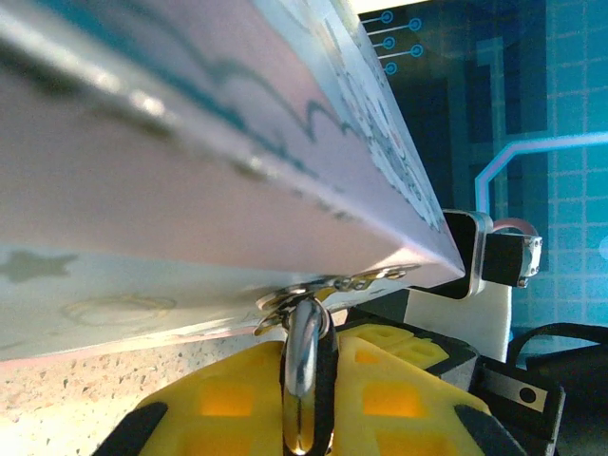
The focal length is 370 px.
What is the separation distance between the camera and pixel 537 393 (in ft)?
0.492

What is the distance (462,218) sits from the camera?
6.74 inches

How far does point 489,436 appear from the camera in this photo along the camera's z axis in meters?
0.054

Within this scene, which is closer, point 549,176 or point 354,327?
point 354,327

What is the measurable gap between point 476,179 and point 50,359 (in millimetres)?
559

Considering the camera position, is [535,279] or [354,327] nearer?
[354,327]

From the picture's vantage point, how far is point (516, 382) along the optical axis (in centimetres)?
15.6

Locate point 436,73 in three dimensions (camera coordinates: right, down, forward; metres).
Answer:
(0.195, -0.226, 0.540)

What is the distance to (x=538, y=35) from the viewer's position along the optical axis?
49.7 cm

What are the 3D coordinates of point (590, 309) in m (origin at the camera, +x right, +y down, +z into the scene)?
(0.417, 0.119, 0.533)

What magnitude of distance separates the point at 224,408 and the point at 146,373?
10.5 cm

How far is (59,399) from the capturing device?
11.9 centimetres

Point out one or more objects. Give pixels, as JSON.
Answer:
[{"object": "tilted tin box", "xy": [190, 190]}]

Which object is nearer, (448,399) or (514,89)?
(448,399)

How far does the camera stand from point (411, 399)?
0.068 metres

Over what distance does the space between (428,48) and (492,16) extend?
0.296 feet

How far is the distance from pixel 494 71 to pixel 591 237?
0.271m

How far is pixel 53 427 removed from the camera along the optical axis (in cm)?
11.7
